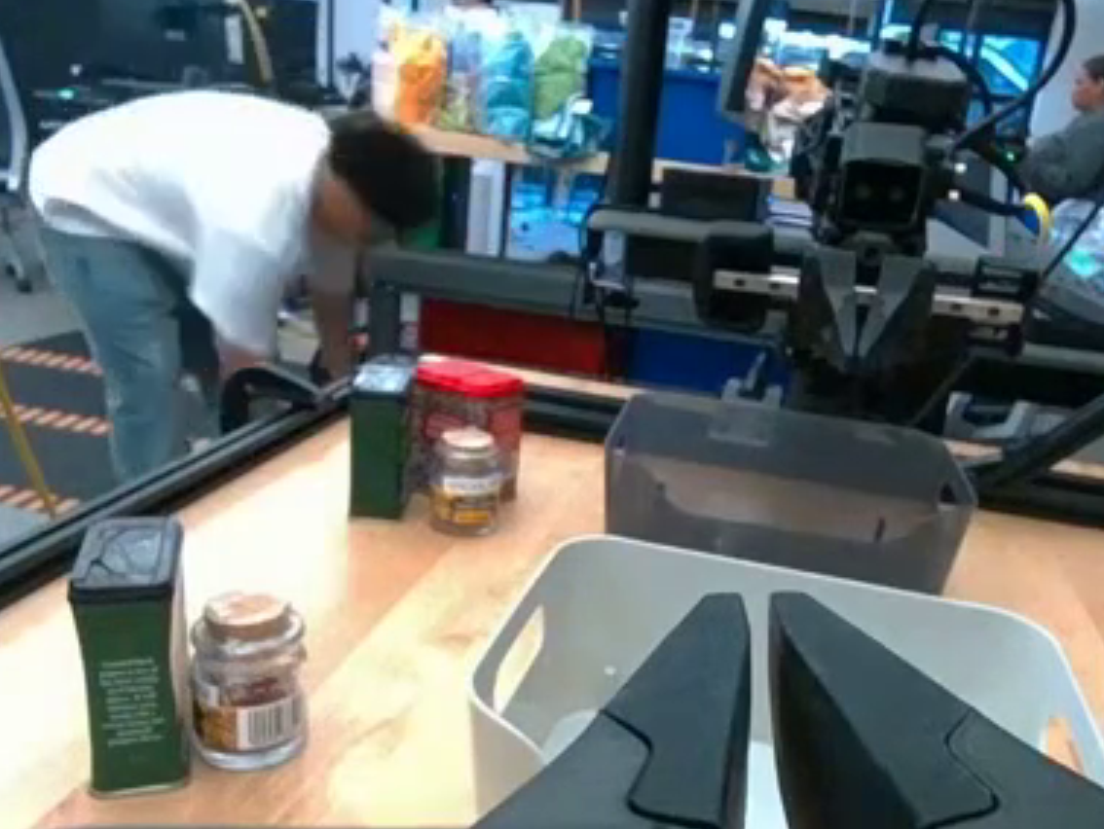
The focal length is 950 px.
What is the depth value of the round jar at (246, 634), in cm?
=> approx. 33.6 centimeters
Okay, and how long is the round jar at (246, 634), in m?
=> approx. 0.066 meters
